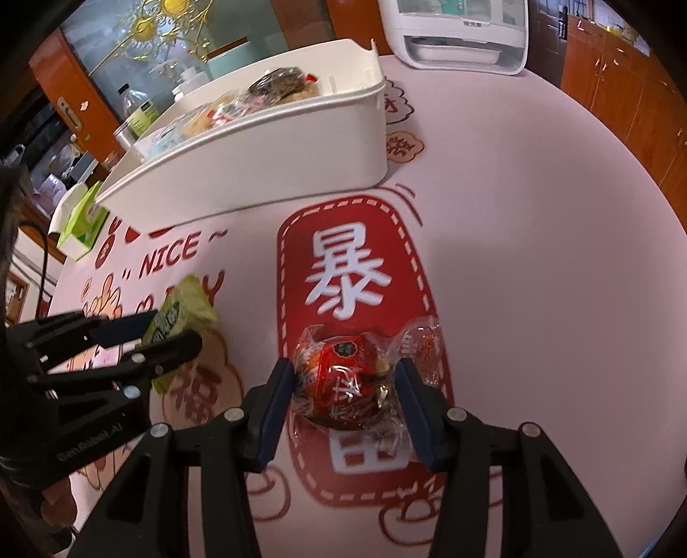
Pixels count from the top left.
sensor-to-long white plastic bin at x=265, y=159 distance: 16.3 cm.
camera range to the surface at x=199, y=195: 19.5 cm.
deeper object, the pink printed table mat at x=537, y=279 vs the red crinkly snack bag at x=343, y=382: The pink printed table mat.
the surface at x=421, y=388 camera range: 9.2 cm.
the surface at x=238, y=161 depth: 16.3 cm.
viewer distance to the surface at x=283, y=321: 16.4 cm.
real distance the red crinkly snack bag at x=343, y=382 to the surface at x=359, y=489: 6.7 cm.
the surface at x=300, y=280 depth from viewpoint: 17.4 cm.
